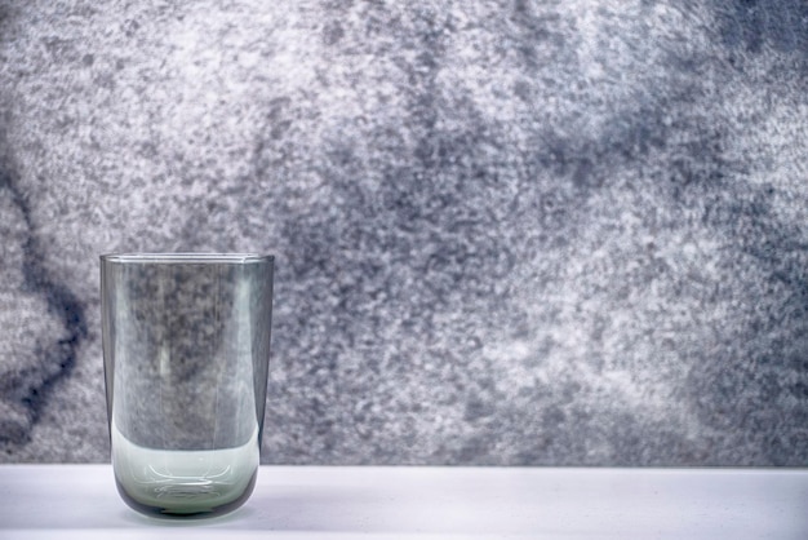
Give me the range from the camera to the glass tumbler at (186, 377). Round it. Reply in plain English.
23 inches from the camera.
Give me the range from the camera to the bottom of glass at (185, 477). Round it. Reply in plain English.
23 inches from the camera.
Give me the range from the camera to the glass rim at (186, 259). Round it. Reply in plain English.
25 inches from the camera.
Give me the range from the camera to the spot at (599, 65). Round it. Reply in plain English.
27 inches from the camera.
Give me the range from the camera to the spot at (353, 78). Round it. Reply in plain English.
26 inches from the camera.
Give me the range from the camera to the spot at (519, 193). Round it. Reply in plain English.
26 inches from the camera.
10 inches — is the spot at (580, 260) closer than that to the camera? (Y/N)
N
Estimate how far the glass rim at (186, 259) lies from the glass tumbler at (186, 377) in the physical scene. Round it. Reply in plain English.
Around 3 inches, point to point.
